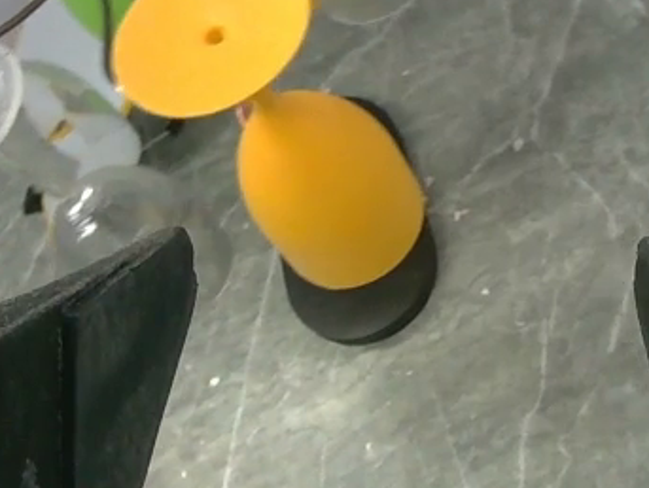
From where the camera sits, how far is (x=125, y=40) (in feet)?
0.91

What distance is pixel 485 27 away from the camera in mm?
628

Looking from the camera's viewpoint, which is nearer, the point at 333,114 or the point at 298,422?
the point at 333,114

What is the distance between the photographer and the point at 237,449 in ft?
1.89

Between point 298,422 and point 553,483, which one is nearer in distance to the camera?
point 553,483

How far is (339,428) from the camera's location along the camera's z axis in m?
0.55

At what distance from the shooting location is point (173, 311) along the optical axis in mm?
148

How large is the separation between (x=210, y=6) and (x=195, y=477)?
15.80 inches

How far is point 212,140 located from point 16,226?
0.718ft

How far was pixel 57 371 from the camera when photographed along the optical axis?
10.7 centimetres

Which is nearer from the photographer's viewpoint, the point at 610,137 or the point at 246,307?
the point at 610,137

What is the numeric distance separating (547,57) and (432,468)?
0.33 m

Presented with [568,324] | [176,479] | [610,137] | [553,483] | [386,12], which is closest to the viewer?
[386,12]

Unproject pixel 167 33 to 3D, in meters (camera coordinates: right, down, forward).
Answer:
(-0.057, -0.077, 0.277)

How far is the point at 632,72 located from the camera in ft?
1.80

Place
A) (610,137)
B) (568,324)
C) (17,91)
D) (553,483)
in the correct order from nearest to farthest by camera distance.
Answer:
(17,91), (553,483), (568,324), (610,137)

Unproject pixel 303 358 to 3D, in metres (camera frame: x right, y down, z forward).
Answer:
(-0.014, 0.084, 0.581)

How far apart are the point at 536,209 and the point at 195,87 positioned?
1.134 feet

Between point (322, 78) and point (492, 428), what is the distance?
351 millimetres

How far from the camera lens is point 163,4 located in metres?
0.28

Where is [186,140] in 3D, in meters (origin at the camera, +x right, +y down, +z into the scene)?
(-0.129, -0.099, 0.726)

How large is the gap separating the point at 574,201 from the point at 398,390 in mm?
186

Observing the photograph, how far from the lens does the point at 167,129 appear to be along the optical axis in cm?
73.3
